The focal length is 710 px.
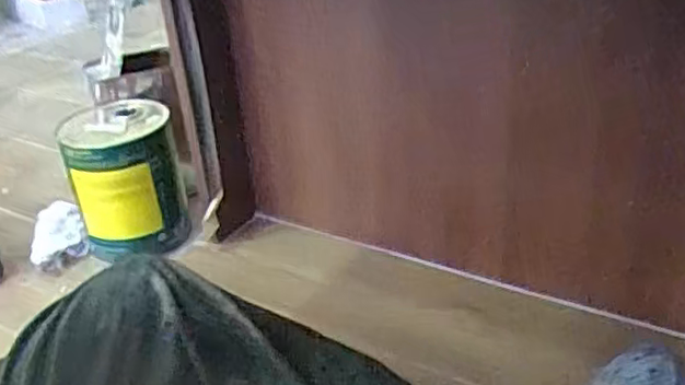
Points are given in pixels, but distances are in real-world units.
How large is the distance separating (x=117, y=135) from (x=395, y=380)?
55.0cm

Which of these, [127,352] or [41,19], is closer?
[127,352]

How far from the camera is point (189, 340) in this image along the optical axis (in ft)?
1.81

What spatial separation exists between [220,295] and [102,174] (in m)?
0.44

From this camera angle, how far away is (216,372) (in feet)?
1.82

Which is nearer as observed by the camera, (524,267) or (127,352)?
(127,352)

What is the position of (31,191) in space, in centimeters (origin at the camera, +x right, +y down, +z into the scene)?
(-56.1, -0.1, 127.7)

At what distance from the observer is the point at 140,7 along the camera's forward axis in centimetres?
218.5

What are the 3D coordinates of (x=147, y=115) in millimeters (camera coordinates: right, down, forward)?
(-282, -112, 1025)

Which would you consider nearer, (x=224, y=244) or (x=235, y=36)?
(x=235, y=36)

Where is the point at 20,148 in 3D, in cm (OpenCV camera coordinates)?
(-65.0, -8.9, 142.9)

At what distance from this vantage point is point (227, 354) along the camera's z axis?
1.840ft

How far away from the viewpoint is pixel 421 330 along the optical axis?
0.90 metres

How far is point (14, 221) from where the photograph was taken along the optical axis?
1.20m

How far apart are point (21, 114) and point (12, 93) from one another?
10.3 centimetres

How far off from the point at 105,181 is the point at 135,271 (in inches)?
17.27

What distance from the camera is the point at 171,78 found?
1.00m

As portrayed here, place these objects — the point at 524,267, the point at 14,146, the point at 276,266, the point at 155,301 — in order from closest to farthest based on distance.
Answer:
the point at 155,301 → the point at 276,266 → the point at 524,267 → the point at 14,146

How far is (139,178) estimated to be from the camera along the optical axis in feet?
3.12

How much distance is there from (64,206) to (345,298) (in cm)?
52.4

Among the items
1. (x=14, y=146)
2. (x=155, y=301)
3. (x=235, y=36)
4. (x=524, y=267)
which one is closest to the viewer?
(x=155, y=301)

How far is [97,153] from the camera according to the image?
3.144 feet

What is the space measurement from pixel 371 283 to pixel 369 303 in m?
0.03
